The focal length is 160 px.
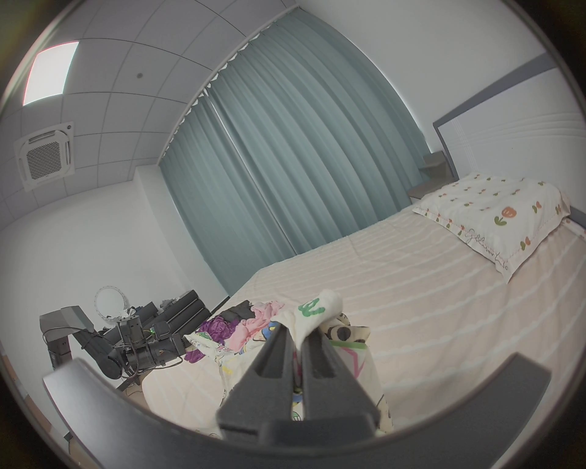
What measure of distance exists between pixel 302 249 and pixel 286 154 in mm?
1008

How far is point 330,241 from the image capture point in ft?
5.251

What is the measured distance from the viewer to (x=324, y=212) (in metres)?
1.529

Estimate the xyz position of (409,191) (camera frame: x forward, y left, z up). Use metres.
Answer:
(1.197, -1.056, 0.389)

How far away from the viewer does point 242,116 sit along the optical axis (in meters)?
1.462

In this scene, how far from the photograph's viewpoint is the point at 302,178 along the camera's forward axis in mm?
1493

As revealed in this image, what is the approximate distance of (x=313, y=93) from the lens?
3.783 feet

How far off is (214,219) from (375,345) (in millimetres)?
2299

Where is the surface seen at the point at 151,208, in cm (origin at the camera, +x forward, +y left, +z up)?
(202.0, 230.1, 43.0)

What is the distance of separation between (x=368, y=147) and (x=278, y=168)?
2.901ft

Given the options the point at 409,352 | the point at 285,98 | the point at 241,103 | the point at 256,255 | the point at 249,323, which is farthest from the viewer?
the point at 256,255

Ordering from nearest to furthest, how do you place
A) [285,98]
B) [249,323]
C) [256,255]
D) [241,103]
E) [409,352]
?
[409,352] < [249,323] < [285,98] < [241,103] < [256,255]

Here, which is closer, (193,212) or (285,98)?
(285,98)

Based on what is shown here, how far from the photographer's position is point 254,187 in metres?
1.716

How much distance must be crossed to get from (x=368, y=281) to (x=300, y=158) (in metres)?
1.283

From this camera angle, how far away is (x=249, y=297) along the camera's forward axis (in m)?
1.061

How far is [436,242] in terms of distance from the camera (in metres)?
0.471

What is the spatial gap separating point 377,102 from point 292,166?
999 mm

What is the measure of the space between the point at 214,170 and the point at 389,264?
6.962 ft

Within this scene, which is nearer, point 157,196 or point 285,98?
point 285,98

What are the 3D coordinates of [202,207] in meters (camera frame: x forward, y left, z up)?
(2.146, 1.346, 0.403)

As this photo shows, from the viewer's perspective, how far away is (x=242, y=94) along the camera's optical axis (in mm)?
1366

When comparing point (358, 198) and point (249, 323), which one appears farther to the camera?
point (358, 198)
